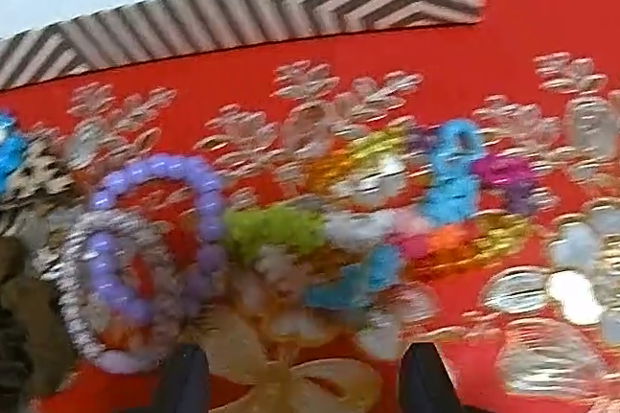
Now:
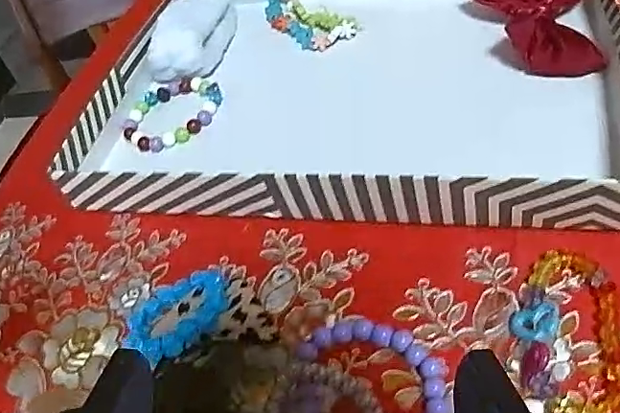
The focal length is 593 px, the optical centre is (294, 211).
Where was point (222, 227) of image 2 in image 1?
[37, 94]
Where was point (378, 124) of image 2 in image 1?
out of view
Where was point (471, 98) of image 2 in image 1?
out of view
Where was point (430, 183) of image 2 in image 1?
out of view
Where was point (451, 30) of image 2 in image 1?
out of view
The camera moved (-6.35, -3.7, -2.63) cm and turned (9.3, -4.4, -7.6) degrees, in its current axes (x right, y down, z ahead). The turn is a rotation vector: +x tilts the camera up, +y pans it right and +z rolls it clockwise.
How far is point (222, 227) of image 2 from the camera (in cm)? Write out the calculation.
In image 1: (37, 94)
Lens distortion: too large to triangulate
Estimated depth ~ 32.0 cm
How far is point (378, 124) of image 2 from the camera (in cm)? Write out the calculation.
In image 1: out of view, so can't triangulate
Estimated depth ~ 33.8 cm
